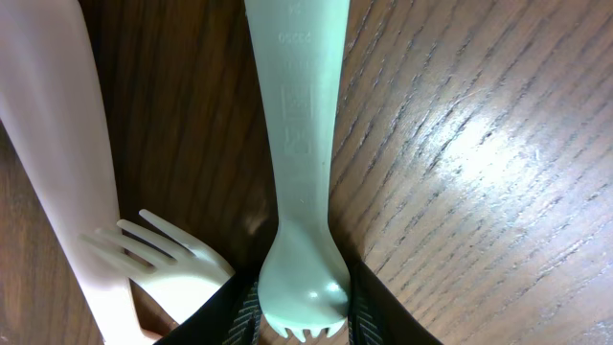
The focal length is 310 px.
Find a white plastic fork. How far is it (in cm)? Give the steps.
Location: (188, 272)
Opposite edges: (135, 281), (179, 228)
Size in the image = sqrt((179 - 135)^2 + (281 - 228)^2) = 69 px
Actual size ≈ 1.9 cm
Distance = focal length * actual size / size in the image = 310 * 1.9 / 69 = 8.5 cm
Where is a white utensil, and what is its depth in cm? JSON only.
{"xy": [297, 27], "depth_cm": 5.5}
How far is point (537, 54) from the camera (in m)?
0.060
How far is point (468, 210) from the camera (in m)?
0.081
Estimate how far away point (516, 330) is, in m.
0.110
